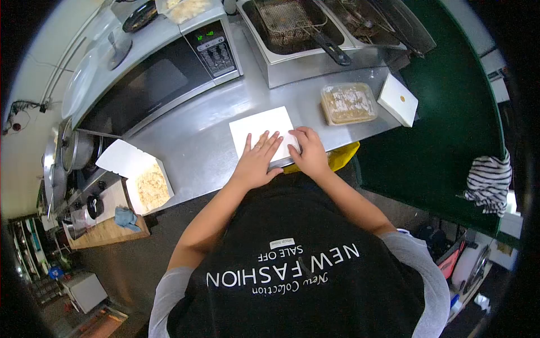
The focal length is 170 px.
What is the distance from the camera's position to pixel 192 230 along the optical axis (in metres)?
0.349

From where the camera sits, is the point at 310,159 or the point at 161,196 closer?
the point at 310,159

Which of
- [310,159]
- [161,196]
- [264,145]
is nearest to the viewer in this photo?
[310,159]

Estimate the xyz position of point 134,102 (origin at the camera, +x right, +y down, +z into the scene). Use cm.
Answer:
(-46.6, -25.7, 45.0)

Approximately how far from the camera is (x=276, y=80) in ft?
1.692

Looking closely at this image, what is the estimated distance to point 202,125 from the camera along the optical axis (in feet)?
1.714

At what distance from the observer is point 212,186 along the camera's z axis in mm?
528

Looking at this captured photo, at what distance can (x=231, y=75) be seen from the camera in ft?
1.594

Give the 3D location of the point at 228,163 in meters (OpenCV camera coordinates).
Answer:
(-0.111, -0.033, 0.525)

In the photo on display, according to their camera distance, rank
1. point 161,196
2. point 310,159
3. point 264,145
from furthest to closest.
1. point 161,196
2. point 264,145
3. point 310,159

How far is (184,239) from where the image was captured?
1.099ft

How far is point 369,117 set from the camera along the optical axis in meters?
0.428

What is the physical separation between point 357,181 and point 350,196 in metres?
1.077

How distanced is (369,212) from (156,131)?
69.1cm

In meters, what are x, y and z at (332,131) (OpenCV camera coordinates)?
(0.218, -0.135, 0.518)

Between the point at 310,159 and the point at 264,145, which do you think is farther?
the point at 264,145

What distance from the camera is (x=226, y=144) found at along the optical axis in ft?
1.720

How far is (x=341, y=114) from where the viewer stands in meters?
0.432

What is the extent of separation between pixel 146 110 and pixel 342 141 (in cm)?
66.5

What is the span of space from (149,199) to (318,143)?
579 millimetres

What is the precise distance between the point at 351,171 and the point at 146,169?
1426mm

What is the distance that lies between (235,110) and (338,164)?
54.1 centimetres
